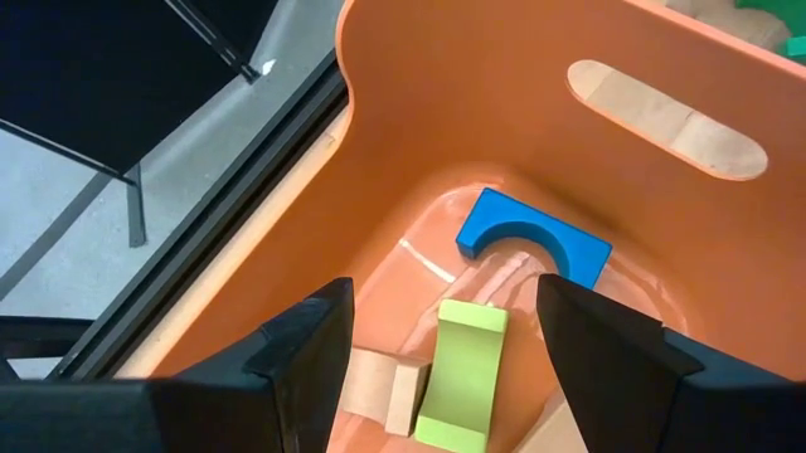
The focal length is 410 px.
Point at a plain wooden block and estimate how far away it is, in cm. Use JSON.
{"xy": [387, 378], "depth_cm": 18.0}
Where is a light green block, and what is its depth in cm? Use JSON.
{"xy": [451, 428], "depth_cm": 16.4}
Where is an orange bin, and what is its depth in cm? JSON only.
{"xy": [469, 117], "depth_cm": 17.4}
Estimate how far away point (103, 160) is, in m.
1.227
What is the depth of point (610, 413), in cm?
7.3
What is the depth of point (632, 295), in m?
0.184
